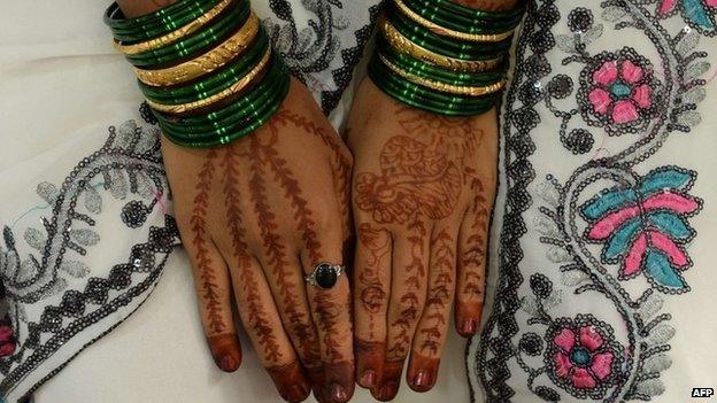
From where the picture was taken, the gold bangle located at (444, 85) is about 61.6 centimeters away.
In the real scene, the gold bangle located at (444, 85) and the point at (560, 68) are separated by 5.7 centimeters, point to point.
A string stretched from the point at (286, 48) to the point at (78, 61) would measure 10.3 centimeters.
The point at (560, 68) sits 60.9 centimeters from the camera.
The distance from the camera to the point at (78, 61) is 59.8 centimeters.
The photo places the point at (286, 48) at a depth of 63.0 centimeters.
